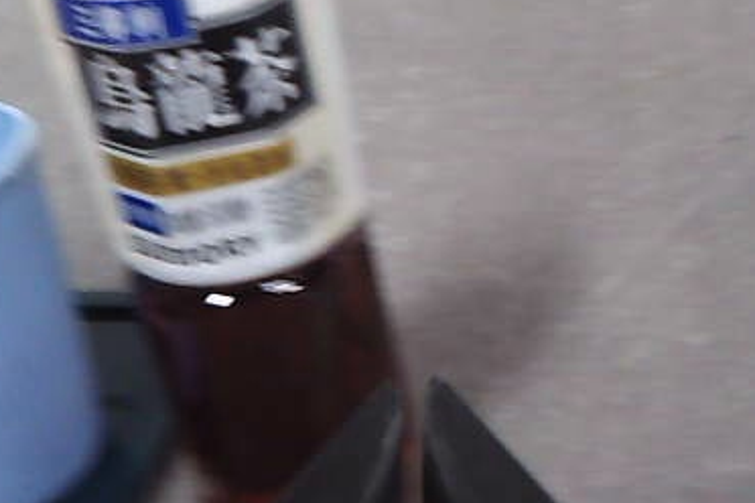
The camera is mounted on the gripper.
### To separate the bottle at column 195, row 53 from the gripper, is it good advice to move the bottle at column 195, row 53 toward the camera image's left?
yes

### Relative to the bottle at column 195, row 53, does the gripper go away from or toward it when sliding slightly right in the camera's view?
away from

